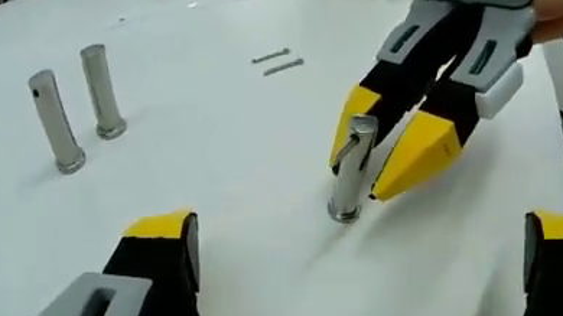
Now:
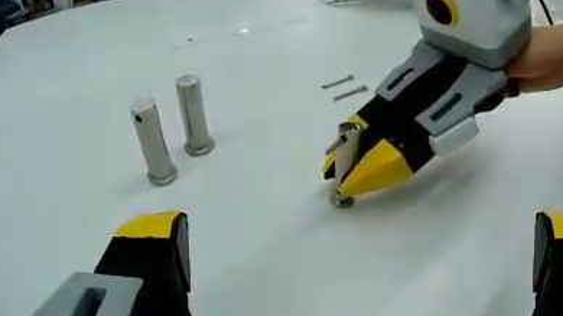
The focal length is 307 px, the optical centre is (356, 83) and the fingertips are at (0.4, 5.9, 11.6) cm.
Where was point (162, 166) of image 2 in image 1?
[67, 151]
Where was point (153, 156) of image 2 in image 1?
[58, 139]
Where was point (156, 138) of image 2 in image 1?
[59, 118]
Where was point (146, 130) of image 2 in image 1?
[47, 108]
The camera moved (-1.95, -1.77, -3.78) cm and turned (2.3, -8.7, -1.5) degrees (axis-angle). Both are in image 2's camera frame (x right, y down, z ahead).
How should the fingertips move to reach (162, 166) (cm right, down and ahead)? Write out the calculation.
In image 1: (67, 151)
Lens distortion: too large to triangulate
Depth by eye ≈ 18.5 cm
Right of the camera ≈ -14.2 cm
Down from the camera ≈ 6.1 cm
Offset = (right, down, depth) − fingertips = (-14.2, 6.1, 18.5) − (0.4, 5.9, 11.6) = (-14.6, 0.2, 6.9) cm
Would the fingertips close on that exact spot? no
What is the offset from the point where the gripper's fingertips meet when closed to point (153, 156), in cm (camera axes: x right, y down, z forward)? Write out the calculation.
In image 1: (58, 139)
Lens distortion: too large to triangulate
Depth by eye ≈ 17.8 cm
Right of the camera ≈ -14.4 cm
Down from the camera ≈ 5.2 cm
Offset = (right, down, depth) − fingertips = (-14.4, 5.2, 17.8) − (0.4, 5.9, 11.6) = (-14.8, -0.7, 6.2) cm
Would the fingertips close on that exact spot? no
